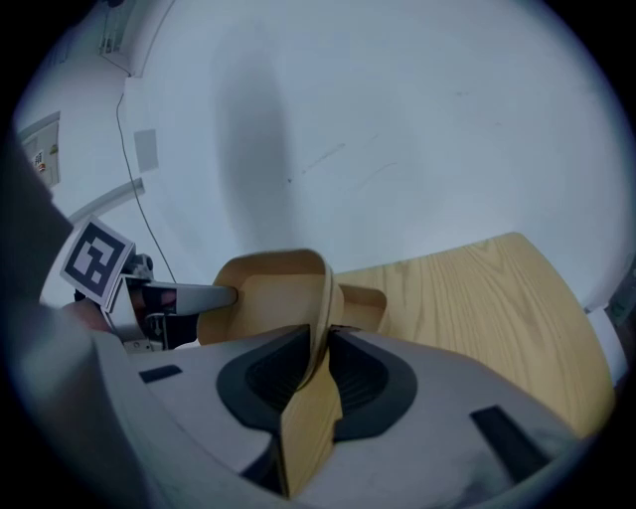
Find which of the tan container near (265, 299) and the spot at pixel (338, 196) lies farther from the camera.
a: the tan container near (265, 299)
b: the spot at pixel (338, 196)
b
Find which of the spot at pixel (232, 229) and the spot at pixel (368, 289) lies farther from the camera.
a: the spot at pixel (368, 289)
b: the spot at pixel (232, 229)
b
Find which of the spot at pixel (213, 187) and the spot at pixel (424, 208) lies farther from the camera.
a: the spot at pixel (424, 208)
b: the spot at pixel (213, 187)
b
